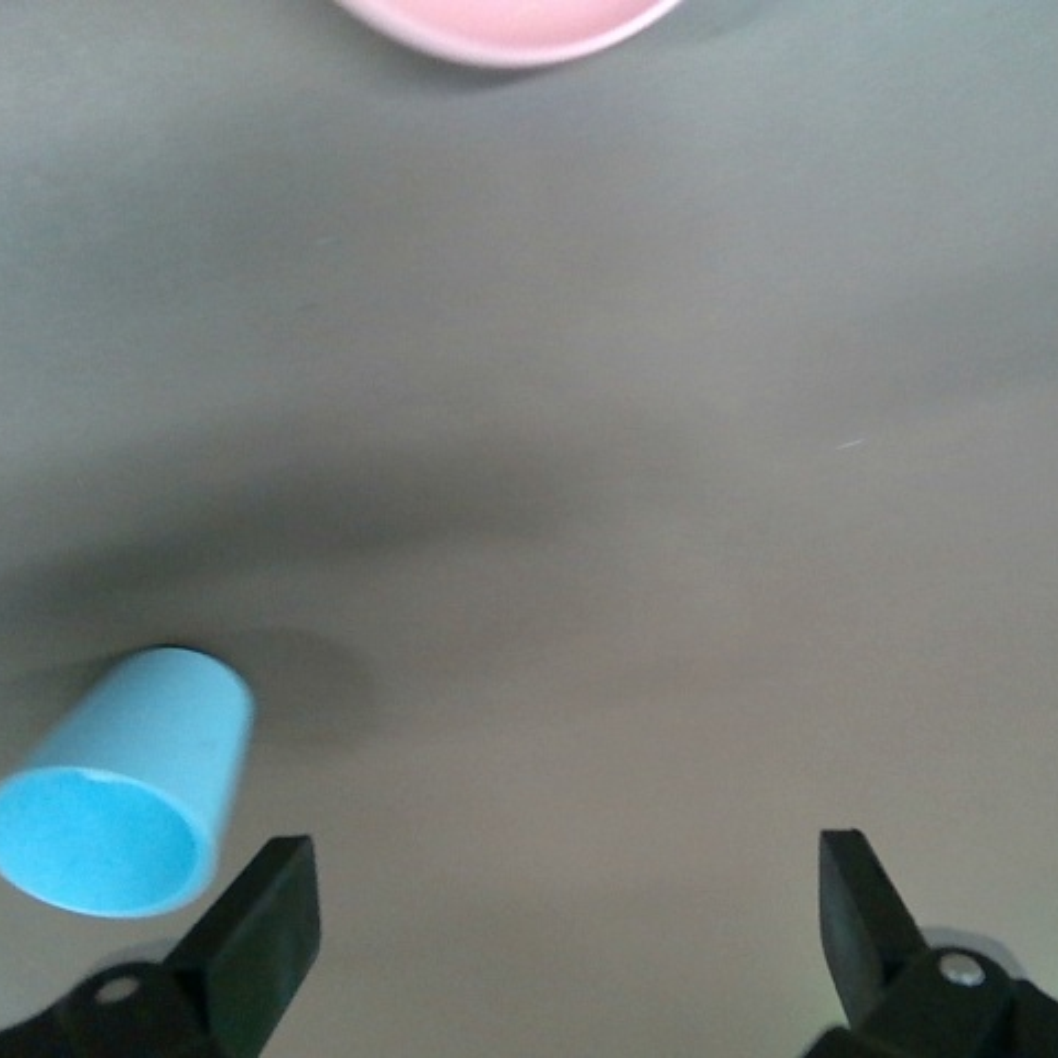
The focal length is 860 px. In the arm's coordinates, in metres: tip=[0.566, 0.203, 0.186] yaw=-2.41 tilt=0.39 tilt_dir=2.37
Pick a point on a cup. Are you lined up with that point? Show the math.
Cup: at (106, 825)
Where the gripper would land: (580, 450)
Gap right in the picture ≈ -0.173 m
Gap up in the picture ≈ -0.106 m
Picture right, in the arm's axes = (cos(yaw), sin(yaw)) = (cos(-2.41), sin(-2.41)) = (-0.744, -0.668)
Picture up, in the arm's axes = (-sin(yaw), cos(yaw)) = (0.668, -0.744)
Move = gap right · picture right + gap up · picture up = -0.173 · (-0.744, -0.668) + (-0.106) · (0.668, -0.744) = (0.058, 0.194) m
New position = tip + move = (0.566, 0.203) + (0.058, 0.194) = (0.624, 0.397) m
Distance to move = √(0.058² + 0.194²) = 0.202 m
Lined up (within 0.02 m)? 0.202 ≥ 0.02, so no
